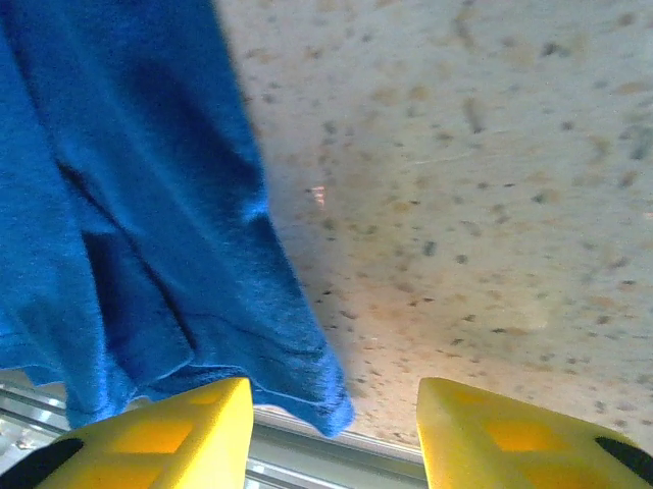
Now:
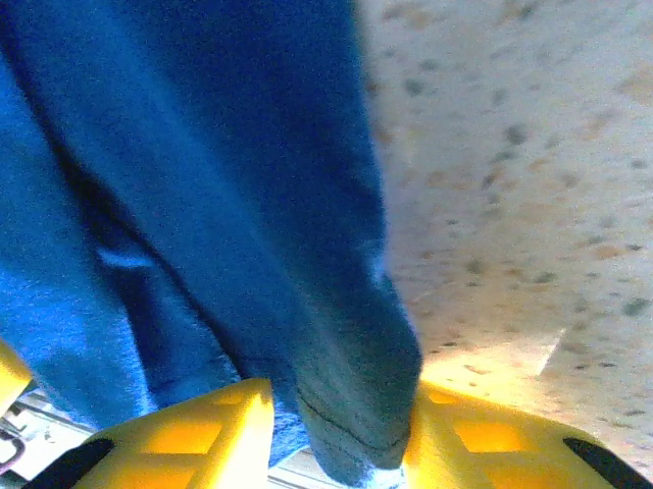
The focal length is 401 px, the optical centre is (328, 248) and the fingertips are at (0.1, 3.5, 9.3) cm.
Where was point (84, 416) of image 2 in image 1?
[53, 356]
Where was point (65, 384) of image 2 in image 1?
[40, 329]
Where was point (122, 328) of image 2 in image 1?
[86, 277]
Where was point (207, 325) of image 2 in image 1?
[155, 283]
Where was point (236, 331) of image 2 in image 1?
[177, 289]
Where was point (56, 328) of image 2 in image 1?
[35, 277]
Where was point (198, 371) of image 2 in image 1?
[147, 321]
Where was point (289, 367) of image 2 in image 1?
[222, 320]
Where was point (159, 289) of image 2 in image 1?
[119, 252]
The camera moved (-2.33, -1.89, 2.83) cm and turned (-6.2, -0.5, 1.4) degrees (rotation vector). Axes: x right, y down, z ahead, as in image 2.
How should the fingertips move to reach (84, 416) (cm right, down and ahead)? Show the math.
In image 1: (53, 356)
Lens distortion: small
With the camera's turn undone = (53, 356) rotated by (6.2, 0.5, -1.4) degrees = (67, 317)
Disparity in y = 317 - 416 = -99 px
Pixels from centre = 317 - 248 = 69 px
Depth = (focal length · move down - pixels from centre · move ahead) / disparity = (401 · (-1.89) - 69 · 2.83) / (-99) = (-757.89 - 195.27) / (-99) = -953.16 / (-99) = 9.6 cm
Right of the camera = (x - centre x) · depth / focal length = (84 - 328) · 9.6 / 401 = -5.8 cm
Down from the camera = (y - centre y) · depth / focal length = (416 - 248) · 9.6 / 401 = 4.0 cm
Offset = (right, down, depth) - fingertips = (-5.8, 4.0, 9.6) - (0.1, 3.5, 9.3) = (-5.9, 0.5, 0.3) cm
Between the fingers? no
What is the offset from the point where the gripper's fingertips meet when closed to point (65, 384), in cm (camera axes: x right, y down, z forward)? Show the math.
In image 1: (40, 329)
Lens distortion: small
With the camera's turn undone = (40, 329) rotated by (6.2, 0.5, -1.4) degrees = (51, 291)
Disparity in y = 291 - 384 = -93 px
Pixels from centre = 291 - 248 = 43 px
Depth = (focal length · move down - pixels from centre · move ahead) / disparity = (401 · (-1.89) - 43 · 2.83) / (-93) = (-757.89 - 121.69) / (-93) = -879.58 / (-93) = 9.5 cm
Right of the camera = (x - centre x) · depth / focal length = (65 - 328) · 9.5 / 401 = -6.2 cm
Down from the camera = (y - centre y) · depth / focal length = (384 - 248) · 9.5 / 401 = 3.2 cm
Offset = (right, down, depth) - fingertips = (-6.2, 3.2, 9.5) - (0.1, 3.5, 9.3) = (-6.3, -0.3, 0.2) cm
Between the fingers? no
